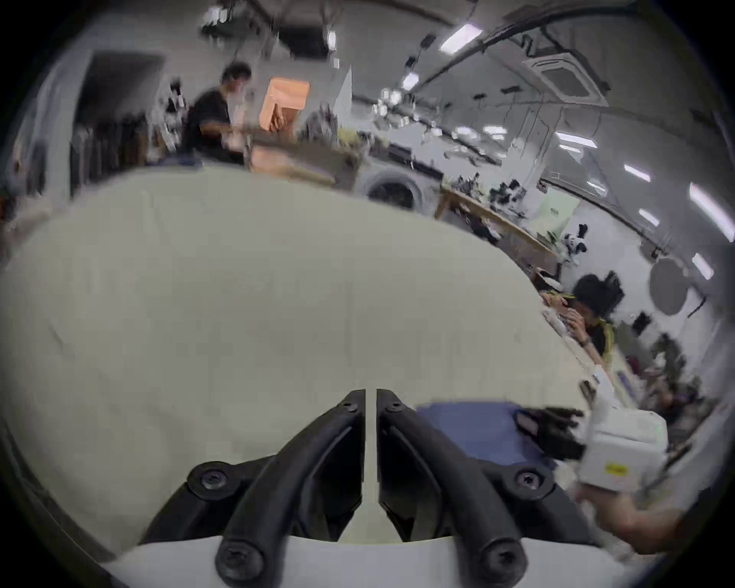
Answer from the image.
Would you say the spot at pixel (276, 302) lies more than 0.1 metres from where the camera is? Yes.
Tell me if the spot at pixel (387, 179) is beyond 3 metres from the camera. No.
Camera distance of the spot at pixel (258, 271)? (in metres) 0.31 metres.
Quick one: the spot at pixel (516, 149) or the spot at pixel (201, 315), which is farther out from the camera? The spot at pixel (516, 149).
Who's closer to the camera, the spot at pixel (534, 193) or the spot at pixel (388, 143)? The spot at pixel (534, 193).
